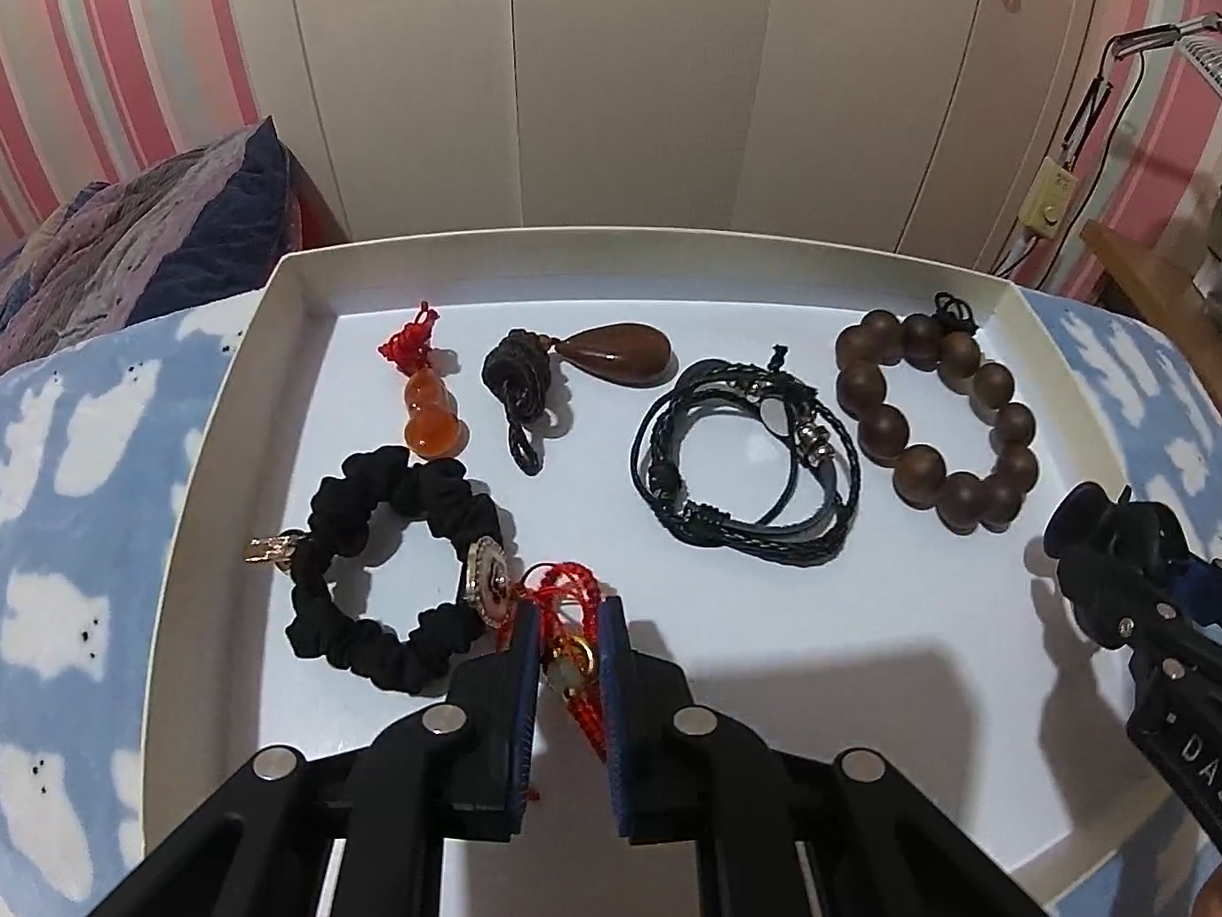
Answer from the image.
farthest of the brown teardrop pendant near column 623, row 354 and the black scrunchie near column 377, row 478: brown teardrop pendant
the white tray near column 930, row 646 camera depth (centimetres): 13.8
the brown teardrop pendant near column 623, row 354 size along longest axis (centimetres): 3.8
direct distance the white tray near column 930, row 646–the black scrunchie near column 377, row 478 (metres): 0.173
